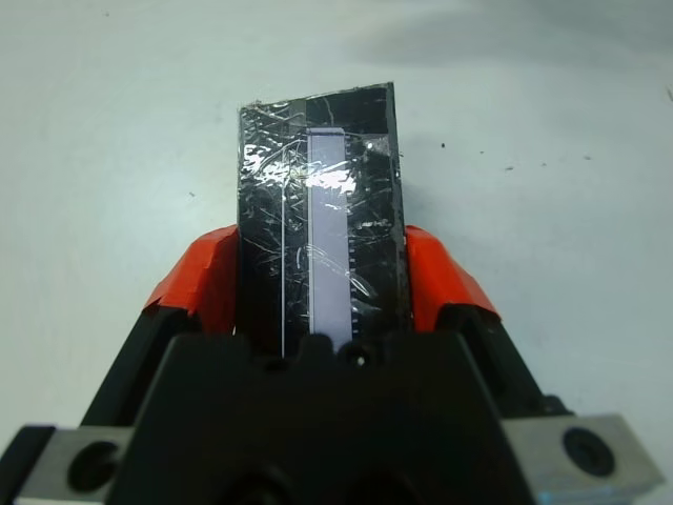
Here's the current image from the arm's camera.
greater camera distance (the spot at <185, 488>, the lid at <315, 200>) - The lid at <315, 200>.
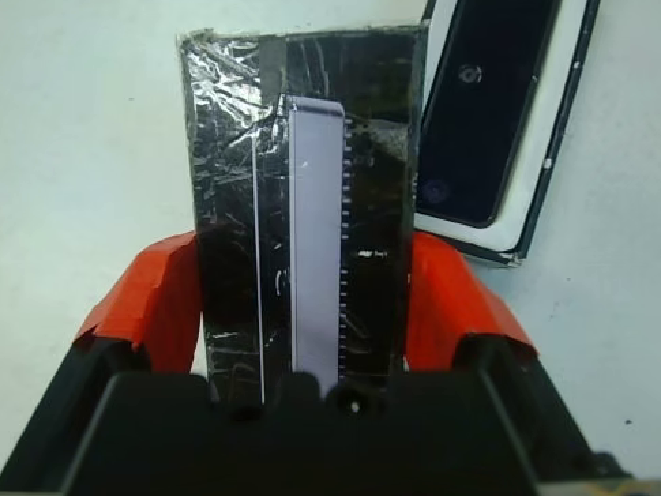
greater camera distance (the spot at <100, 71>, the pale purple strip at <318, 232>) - The spot at <100, 71>.
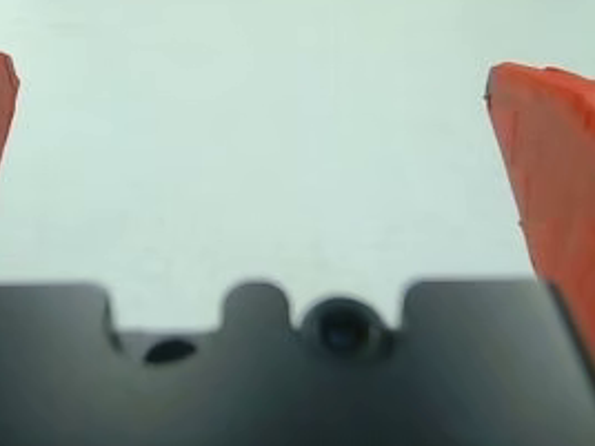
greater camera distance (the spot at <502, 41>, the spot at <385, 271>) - The spot at <502, 41>.
